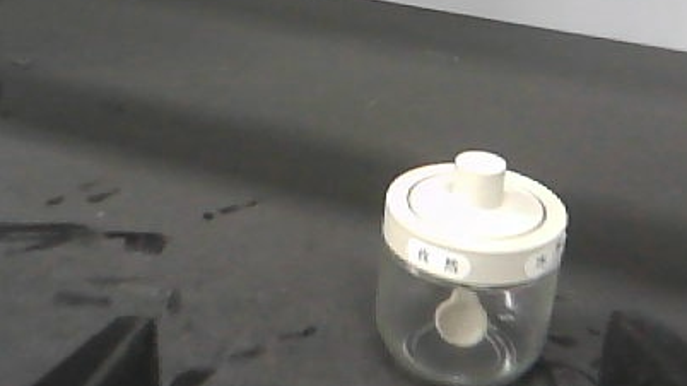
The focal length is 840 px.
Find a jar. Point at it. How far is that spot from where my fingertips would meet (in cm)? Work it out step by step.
Where the fingertips would meet: at (382, 379), depth ≈ 12.0 cm
Jar: at (474, 231), depth ≈ 35.4 cm
Ahead = object depth - fingertip depth = 35.4 - 12.0 = 23.4 cm
Right of the fingertips ≈ 3.9 cm
Down from the fingertips ≈ -0.4 cm
Total distance = √(ahead² + right² + down²) = √(23.4² + 3.9² + (-0.4)²) = 23.7 cm
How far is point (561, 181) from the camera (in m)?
0.58
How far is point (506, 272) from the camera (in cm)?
34.6
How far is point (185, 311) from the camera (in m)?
0.42
